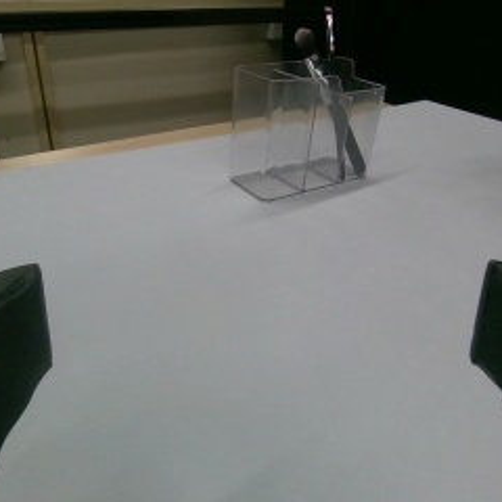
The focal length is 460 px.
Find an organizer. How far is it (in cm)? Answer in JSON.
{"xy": [306, 116], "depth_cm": 36.2}
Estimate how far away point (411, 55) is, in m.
1.18
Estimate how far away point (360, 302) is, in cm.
27.4
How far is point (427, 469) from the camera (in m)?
0.18
